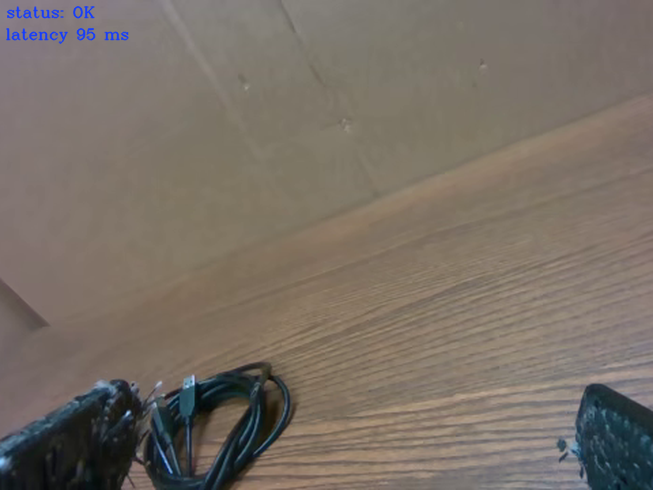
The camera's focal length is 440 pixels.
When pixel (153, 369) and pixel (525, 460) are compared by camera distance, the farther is pixel (153, 369).
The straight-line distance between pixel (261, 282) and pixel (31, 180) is 48 cm.
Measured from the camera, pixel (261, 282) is 61 cm away.
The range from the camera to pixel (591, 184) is 41 cm.
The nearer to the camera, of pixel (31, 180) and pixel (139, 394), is pixel (139, 394).
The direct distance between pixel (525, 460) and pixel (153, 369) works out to 47 cm.
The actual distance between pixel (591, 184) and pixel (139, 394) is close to 54 cm.
